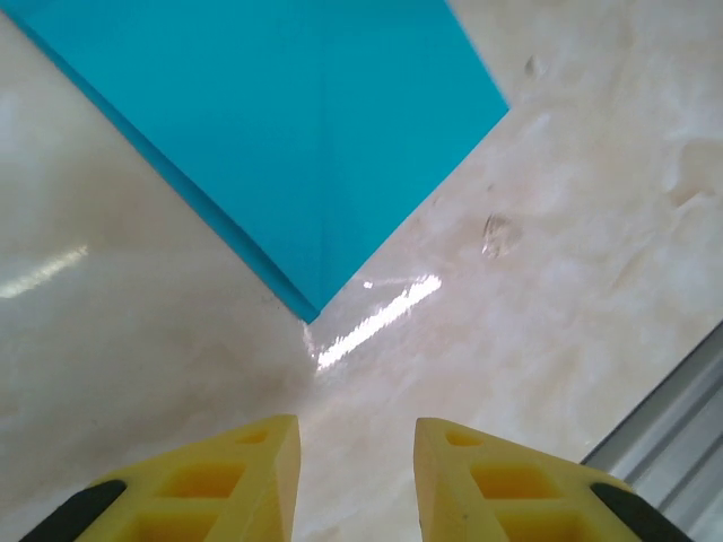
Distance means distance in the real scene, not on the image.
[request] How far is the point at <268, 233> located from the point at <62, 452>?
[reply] 71 mm
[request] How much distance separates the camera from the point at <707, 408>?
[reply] 214 mm
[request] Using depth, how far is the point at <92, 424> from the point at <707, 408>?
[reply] 261 mm
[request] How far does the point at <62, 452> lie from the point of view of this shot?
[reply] 103 mm
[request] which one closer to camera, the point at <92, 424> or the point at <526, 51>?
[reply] the point at <92, 424>
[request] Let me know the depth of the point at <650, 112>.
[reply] 172 mm
